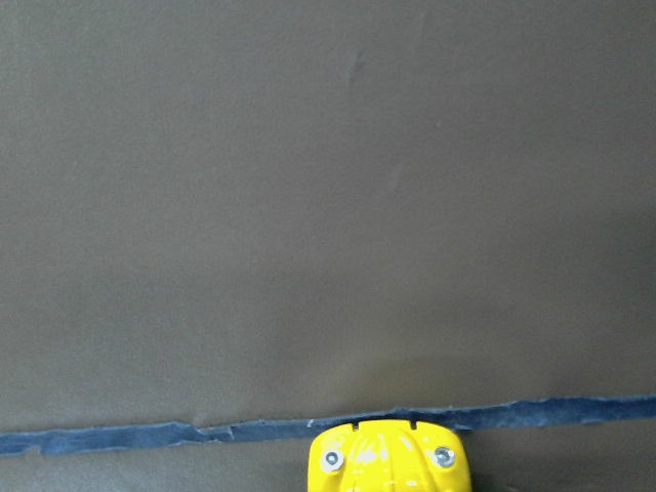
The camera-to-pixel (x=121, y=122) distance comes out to 133 mm.
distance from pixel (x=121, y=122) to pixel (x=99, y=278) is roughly 47 mm
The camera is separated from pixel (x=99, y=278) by 145 mm.
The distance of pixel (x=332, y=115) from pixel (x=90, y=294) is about 91 mm.
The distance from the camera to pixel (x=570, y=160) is 129 mm.
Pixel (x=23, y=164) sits 137 mm from the camera.
